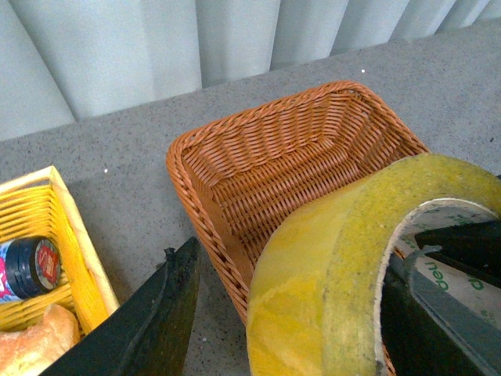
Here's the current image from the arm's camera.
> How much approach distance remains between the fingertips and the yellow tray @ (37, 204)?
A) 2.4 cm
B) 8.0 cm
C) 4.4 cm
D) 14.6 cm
D
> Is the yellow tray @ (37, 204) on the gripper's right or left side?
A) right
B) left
B
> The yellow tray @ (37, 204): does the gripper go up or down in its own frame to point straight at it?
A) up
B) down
B
